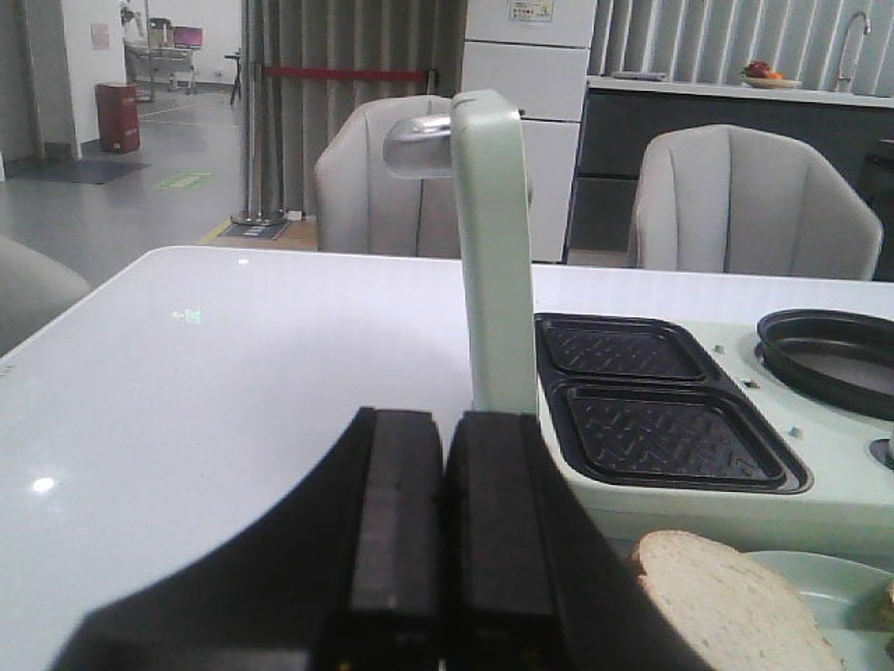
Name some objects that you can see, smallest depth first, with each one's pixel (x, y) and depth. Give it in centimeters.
bread slice: [735, 612]; 31.9 cm
fruit plate: [847, 599]; 36.6 cm
black frying pan: [843, 359]; 55.5 cm
beige chair: [35, 288]; 68.7 cm
beige chair: [720, 197]; 138.2 cm
beige chair: [363, 207]; 156.7 cm

